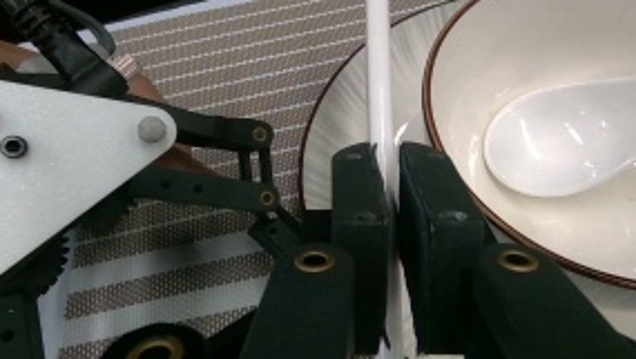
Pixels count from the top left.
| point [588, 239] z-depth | 18.0 cm |
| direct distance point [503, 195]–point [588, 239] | 3.6 cm |
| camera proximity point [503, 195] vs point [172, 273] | point [503, 195] |
